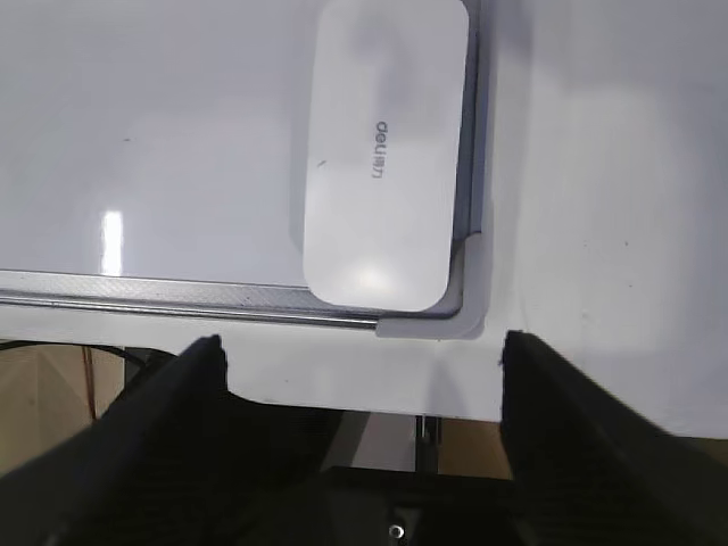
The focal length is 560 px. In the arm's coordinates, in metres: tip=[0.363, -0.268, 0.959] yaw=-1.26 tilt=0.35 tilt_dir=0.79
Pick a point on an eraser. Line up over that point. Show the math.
Eraser: pixel (386, 154)
Spot straight below the gripper: (401, 284)
Offset right in the picture ≈ -0.005 m
Offset up in the picture ≈ 0.052 m
Picture right, in the arm's axes = (cos(yaw), sin(yaw)) = (cos(-1.26), sin(-1.26)) = (0.306, -0.952)
Picture up, in the arm's axes = (-sin(yaw), cos(yaw)) = (0.952, 0.306)
Move = offset right × picture right + offset up × picture up = -0.005 × (0.306, -0.952) + 0.052 × (0.952, 0.306) = (0.048, 0.021) m
Target = tip + move = (0.363, -0.268) + (0.048, 0.021) = (0.411, -0.247) m
Length of the move = √(0.048² + 0.021²) = 0.052 m
Already lined up (within 0.02 m)? 0.052 ≥ 0.02, so no
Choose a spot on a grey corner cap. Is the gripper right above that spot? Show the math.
Grey corner cap: pixel (455, 322)
Spot straight below the gripper: (401, 284)
Offset right in the picture ≈ 0.023 m
Offset up in the picture ≈ -0.020 m
Picture right, in the arm's axes = (cos(yaw), sin(yaw)) = (cos(-1.26), sin(-1.26)) = (0.306, -0.952)
Picture up, in the arm's axes = (-sin(yaw), cos(yaw)) = (0.952, 0.306)
Move = offset right × picture right + offset up × picture up = 0.023 × (0.306, -0.952) + (-0.020) × (0.952, 0.306) = (-0.012, -0.028) m
Target = tip + move = (0.363, -0.268) + (-0.012, -0.028) = (0.351, -0.296) m
Length of the move = √((-0.012)² + (-0.028)²) = 0.030 m
Lined up (within 0.02 m)? 0.030 ≥ 0.02, so no
